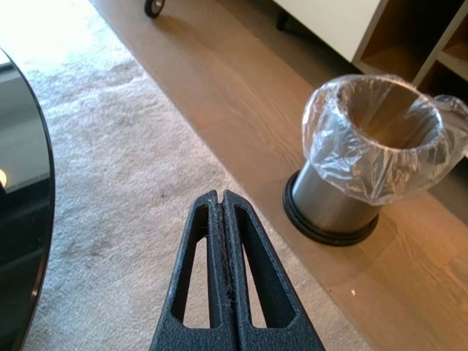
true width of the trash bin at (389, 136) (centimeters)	25.8
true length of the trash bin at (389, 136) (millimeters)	370
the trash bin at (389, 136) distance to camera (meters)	0.831
